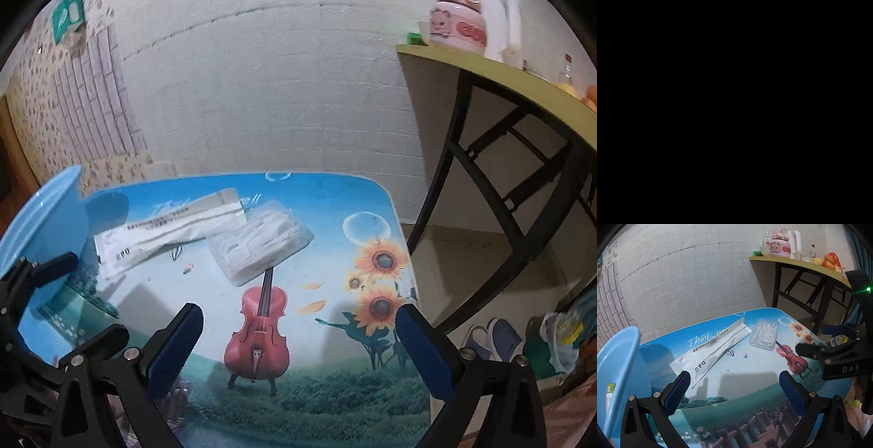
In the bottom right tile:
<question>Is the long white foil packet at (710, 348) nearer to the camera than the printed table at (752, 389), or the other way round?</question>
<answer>The printed table is closer to the camera.</answer>
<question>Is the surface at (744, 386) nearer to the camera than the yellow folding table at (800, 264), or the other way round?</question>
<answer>The surface at (744, 386) is closer to the camera.</answer>
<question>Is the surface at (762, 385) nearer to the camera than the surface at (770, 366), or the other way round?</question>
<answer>The surface at (762, 385) is closer to the camera.</answer>
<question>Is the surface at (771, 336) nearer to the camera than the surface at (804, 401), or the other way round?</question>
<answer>The surface at (804, 401) is closer to the camera.</answer>
